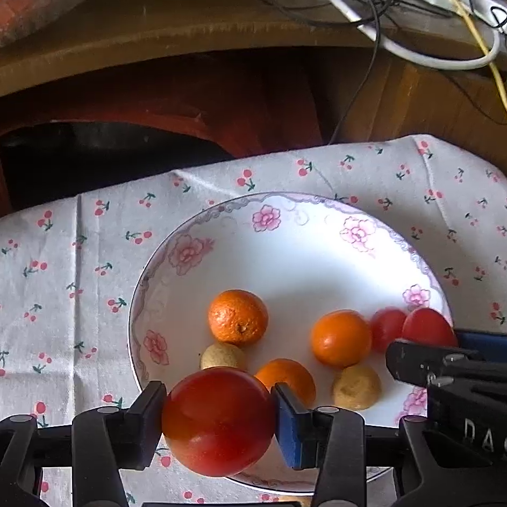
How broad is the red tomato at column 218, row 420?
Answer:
37 millimetres
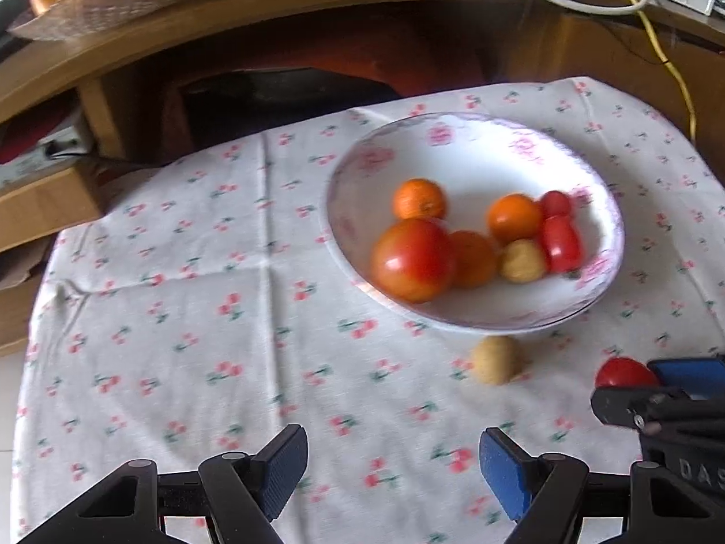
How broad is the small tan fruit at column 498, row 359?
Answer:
27 millimetres
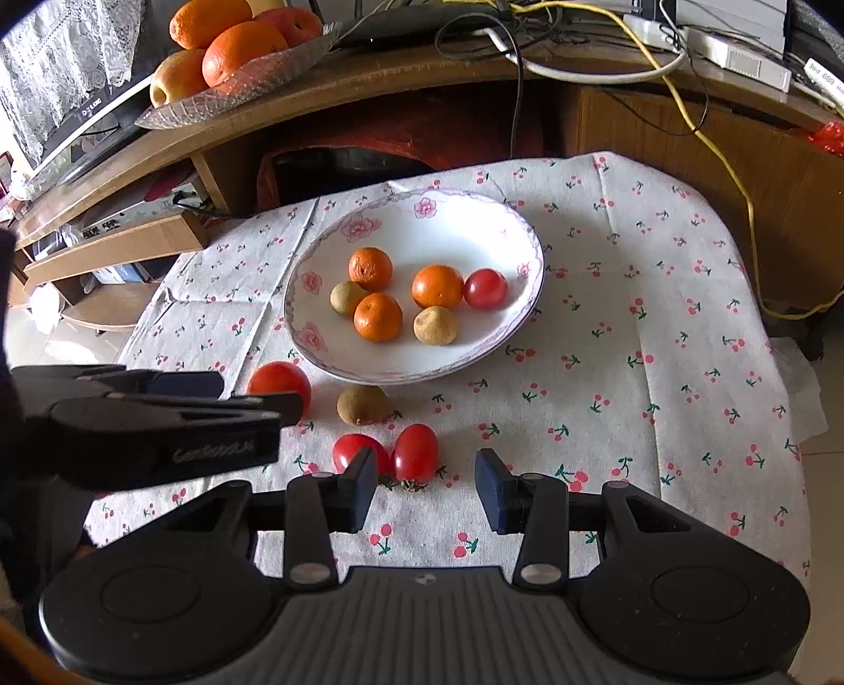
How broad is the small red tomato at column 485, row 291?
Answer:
28 millimetres
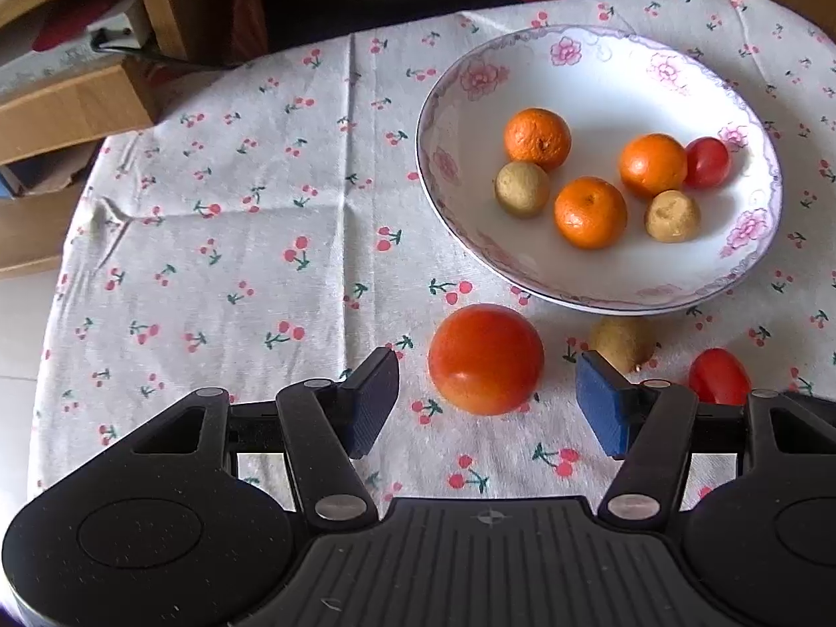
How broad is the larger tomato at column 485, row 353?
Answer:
41 millimetres
